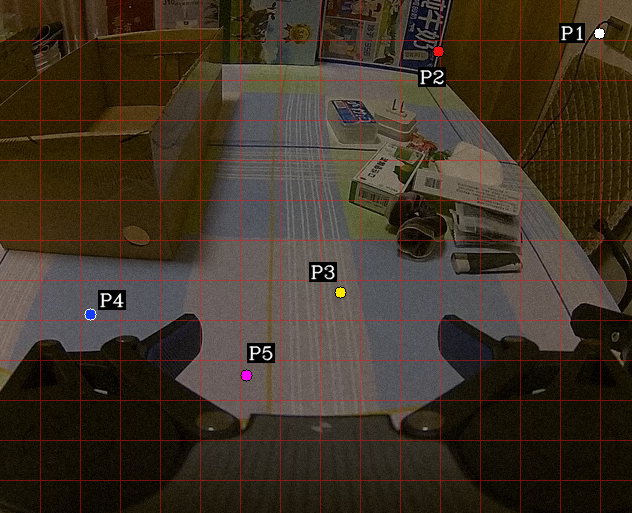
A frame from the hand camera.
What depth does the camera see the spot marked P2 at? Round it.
27 inches
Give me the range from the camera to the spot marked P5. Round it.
10 inches
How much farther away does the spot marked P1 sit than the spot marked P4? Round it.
14 inches
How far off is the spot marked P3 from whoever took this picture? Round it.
12 inches
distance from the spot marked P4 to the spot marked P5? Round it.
6 inches
